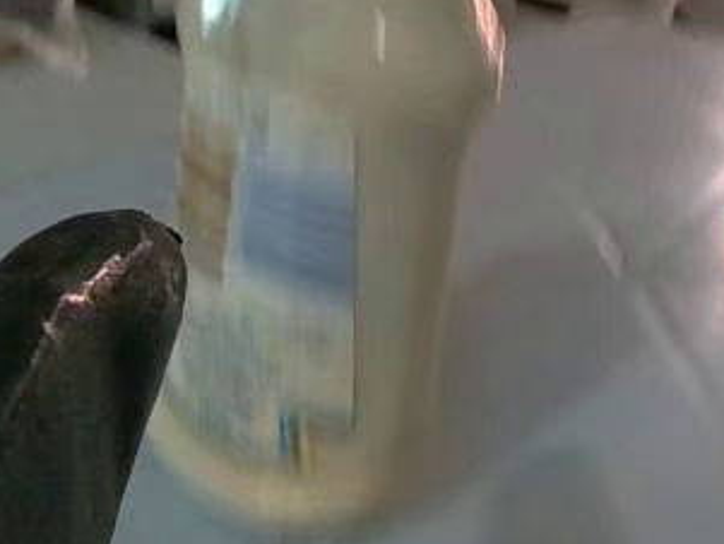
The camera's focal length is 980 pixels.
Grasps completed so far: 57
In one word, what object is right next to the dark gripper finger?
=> Bottle
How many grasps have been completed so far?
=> So far, 57 grasps have been completed.
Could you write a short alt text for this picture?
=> A blurry close-up of a cream-coloured bottle with a label, beside a dark, scuffed gripper finger.
What's the length of the vector from the point at (638, 282) to the bottle at (325, 109)? (Unit: centimeters) Leave out the unit.
=> 18.8
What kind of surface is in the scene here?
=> It is a smooth, pale grey surface with some shiny reflections.
